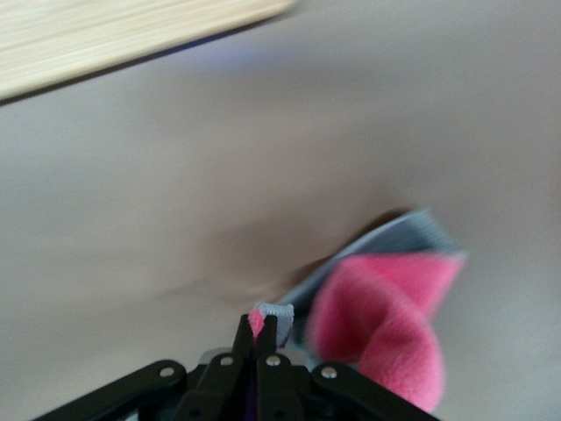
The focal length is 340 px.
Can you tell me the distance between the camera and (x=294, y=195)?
0.184 metres

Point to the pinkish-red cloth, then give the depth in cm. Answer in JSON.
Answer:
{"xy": [386, 319], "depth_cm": 15.1}

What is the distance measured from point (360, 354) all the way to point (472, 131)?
13.7 cm

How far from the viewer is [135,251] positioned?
178mm

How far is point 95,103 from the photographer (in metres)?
0.148

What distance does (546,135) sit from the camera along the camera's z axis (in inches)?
7.92

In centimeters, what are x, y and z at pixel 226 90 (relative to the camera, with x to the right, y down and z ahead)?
(-2.6, -5.6, 15.7)

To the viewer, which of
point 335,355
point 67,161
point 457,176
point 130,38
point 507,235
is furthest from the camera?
point 507,235

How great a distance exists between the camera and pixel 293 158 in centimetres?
17.6

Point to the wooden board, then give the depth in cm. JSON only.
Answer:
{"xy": [113, 34], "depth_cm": 13.3}

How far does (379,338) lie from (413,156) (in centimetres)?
10.2

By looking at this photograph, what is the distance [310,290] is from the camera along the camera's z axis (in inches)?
7.97

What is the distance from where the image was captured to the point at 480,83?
180 mm

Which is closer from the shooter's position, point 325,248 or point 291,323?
point 291,323

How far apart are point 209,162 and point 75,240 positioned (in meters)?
0.079

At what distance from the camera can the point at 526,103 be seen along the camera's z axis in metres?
0.190

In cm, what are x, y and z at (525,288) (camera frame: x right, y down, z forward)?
(18.0, 5.6, 24.8)

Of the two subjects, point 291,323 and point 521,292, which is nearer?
point 291,323
